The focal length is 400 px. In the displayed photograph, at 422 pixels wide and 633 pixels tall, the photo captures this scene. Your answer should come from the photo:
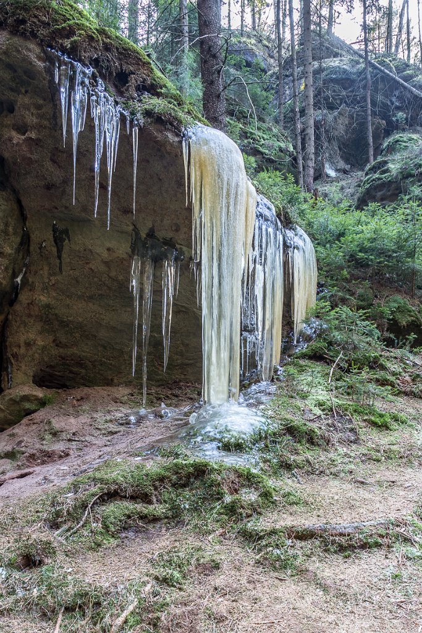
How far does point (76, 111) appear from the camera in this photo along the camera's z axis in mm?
4141

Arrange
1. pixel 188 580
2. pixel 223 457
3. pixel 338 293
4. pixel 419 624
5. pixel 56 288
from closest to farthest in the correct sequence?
pixel 419 624, pixel 188 580, pixel 223 457, pixel 56 288, pixel 338 293

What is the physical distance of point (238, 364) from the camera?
5.40 m

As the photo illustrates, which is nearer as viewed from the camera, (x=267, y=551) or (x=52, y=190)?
(x=267, y=551)

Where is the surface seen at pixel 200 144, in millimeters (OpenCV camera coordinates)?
(-127, -2074, 4824)

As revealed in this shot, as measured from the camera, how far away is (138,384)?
21.5 feet

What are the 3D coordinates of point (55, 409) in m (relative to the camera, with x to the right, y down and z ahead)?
(-2.17, 1.30, 5.59)

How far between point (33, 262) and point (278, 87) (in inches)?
625

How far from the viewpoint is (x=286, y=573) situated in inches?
82.7

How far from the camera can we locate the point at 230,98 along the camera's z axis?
46.0 feet

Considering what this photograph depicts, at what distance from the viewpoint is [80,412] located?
18.4 feet

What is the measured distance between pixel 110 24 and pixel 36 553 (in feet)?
27.5

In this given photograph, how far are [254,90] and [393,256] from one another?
29.9 feet

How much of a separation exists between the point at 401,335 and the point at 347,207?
265 inches

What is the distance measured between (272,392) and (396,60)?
20529mm

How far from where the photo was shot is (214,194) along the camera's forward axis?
4.94 meters

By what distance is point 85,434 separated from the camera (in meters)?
5.05

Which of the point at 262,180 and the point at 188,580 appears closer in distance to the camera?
the point at 188,580

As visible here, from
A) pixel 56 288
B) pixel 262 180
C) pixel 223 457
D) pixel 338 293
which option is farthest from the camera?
pixel 262 180

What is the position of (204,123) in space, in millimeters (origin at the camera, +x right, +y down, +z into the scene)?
(-82, -2569, 5344)

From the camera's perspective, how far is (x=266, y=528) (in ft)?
8.00

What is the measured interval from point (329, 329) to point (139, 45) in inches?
360

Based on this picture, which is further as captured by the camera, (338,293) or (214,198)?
(338,293)
